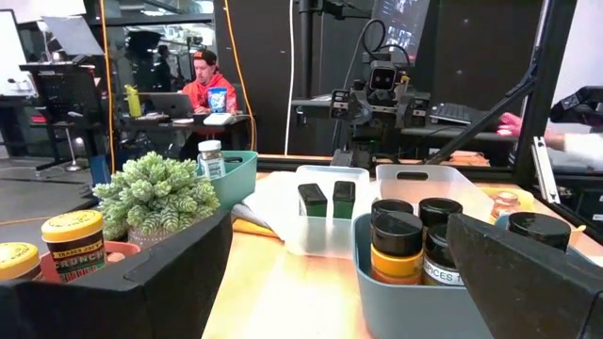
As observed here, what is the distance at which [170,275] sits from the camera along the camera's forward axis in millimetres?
68

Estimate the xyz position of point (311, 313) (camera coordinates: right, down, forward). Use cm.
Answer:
(0.8, 15.2, 32.9)

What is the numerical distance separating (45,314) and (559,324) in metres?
0.09

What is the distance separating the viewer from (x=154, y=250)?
0.07 m

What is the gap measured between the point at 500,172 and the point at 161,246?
0.83 metres

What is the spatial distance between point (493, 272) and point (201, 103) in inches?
104.67

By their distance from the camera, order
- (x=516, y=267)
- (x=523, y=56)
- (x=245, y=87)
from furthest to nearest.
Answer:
(x=245, y=87), (x=523, y=56), (x=516, y=267)

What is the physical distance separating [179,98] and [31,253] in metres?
2.33

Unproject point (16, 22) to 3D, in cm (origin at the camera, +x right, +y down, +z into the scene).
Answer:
(-315.7, -165.5, 332.7)

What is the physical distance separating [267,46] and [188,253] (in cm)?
271.1

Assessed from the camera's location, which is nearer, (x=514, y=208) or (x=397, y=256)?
(x=397, y=256)

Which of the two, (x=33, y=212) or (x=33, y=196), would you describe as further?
(x=33, y=196)

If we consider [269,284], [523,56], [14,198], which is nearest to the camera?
[269,284]

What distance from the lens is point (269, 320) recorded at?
32.0 cm

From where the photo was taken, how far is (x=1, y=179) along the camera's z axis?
3.59m

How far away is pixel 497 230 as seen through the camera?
88 millimetres

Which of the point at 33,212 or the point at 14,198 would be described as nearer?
the point at 33,212

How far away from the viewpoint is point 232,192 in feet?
1.79

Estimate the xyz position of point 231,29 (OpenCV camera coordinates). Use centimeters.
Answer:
(-62.6, -122.9, 260.4)

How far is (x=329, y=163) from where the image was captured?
83.5 centimetres

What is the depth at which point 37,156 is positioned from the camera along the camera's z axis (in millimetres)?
4272

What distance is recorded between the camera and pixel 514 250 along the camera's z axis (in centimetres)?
7.4

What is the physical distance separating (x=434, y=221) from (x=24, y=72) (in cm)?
281.0
